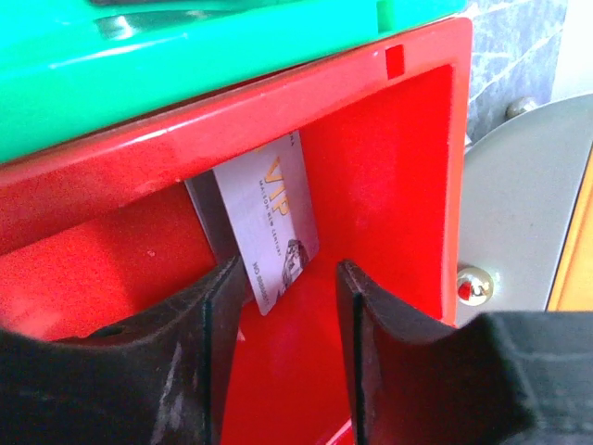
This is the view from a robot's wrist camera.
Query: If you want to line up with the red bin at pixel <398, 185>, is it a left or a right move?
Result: Right
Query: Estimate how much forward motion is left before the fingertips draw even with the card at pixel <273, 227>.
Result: 20 mm
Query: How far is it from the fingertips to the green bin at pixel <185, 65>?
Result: 103 mm
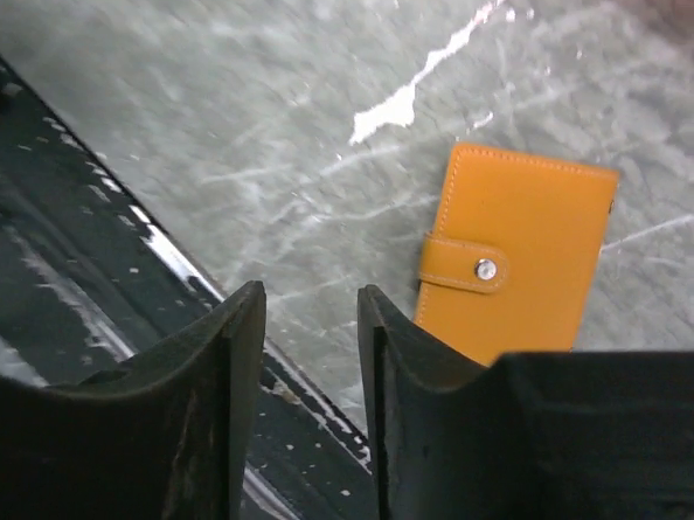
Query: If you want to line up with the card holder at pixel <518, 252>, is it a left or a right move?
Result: Right
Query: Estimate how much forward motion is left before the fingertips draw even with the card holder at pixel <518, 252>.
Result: 43 mm
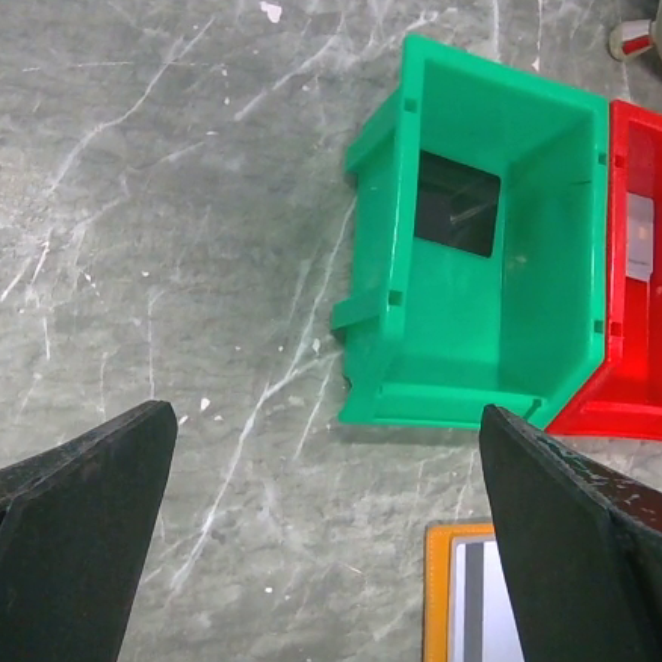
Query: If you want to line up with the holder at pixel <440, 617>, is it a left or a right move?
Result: Right
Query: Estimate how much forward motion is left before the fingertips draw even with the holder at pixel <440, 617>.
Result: 17 mm
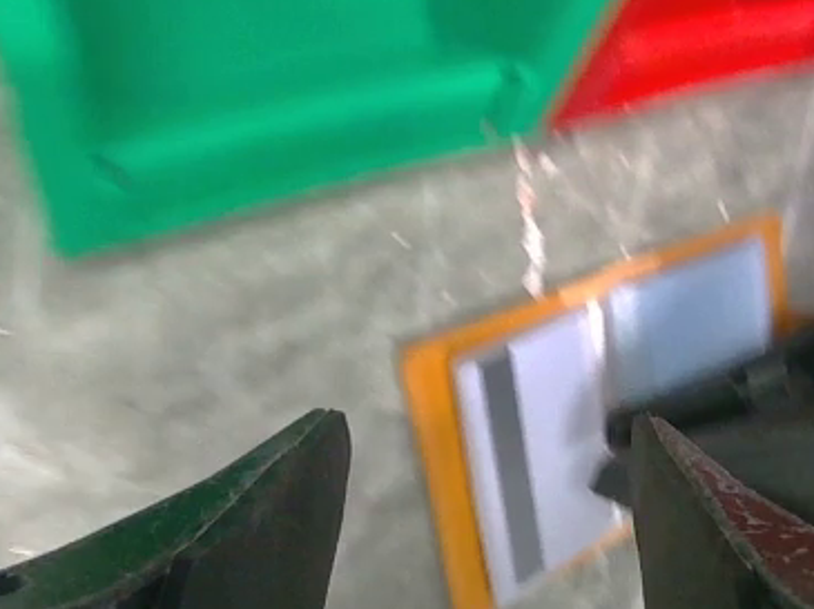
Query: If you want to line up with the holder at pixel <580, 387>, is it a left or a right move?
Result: Right
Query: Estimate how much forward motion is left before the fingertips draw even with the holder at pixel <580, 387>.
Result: 91 mm
